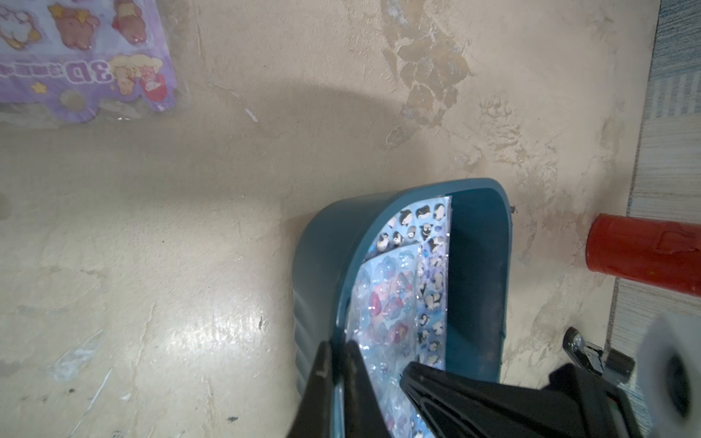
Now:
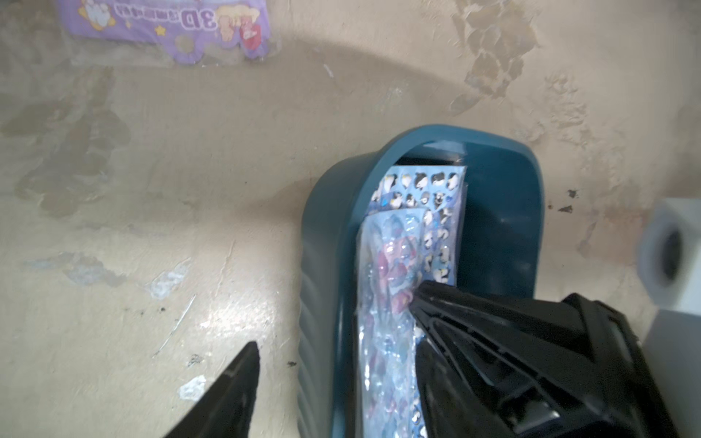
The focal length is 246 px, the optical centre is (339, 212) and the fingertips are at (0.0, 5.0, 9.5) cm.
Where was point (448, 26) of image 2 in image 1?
[379, 61]
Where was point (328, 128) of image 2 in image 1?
[255, 174]
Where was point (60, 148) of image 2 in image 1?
out of view
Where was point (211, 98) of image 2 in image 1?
[113, 156]
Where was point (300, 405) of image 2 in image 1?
out of view
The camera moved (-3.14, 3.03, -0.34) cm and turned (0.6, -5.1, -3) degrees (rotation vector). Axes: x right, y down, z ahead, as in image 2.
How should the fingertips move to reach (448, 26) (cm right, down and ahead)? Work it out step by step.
Same point in image 1: (379, 61)
Lens distortion: small
Without the rotation = (379, 61) rotated by (-0.6, 5.1, 3) degrees = (409, 64)
Shift in x = 409 - 448 = -39 px
Pixels from centre = 409 - 339 = 70 px
Depth = (focal length * move right - pixels from centre * move ahead) / shift = (246 * (-3.14) - 70 * (-0.34)) / (-39) = (-772.44 - (-23.8)) / (-39) = -748.64 / (-39) = 19.2 cm
Right of the camera ≈ 8.6 cm
Down from the camera ≈ -13.7 cm
From the fingertips = (right, down, depth) - fingertips = (8.6, -13.7, 19.2) - (0.0, 5.0, 9.5) = (8.6, -18.7, 9.7) cm
If I closed now, would that point be between the fingertips? no
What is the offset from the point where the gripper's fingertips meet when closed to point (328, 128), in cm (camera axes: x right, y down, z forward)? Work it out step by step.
Same point in image 1: (255, 174)
Lens distortion: small
Without the rotation = (255, 174) rotated by (-0.6, 5.1, 3) degrees = (281, 174)
Shift in x = 281 - 328 = -47 px
Pixels from centre = 281 - 339 = -58 px
Depth = (focal length * move right - pixels from centre * move ahead) / shift = (246 * (-3.14) - (-58) * (-0.34)) / (-47) = (-772.44 - 19.72) / (-47) = -792.16 / (-47) = 16.9 cm
Right of the camera ≈ -0.7 cm
Down from the camera ≈ -5.4 cm
From the fingertips = (right, down, depth) - fingertips = (-0.7, -5.4, 16.9) - (0.0, 5.0, 9.5) = (-0.7, -10.4, 7.4) cm
If I closed now, would that point be between the fingertips? no
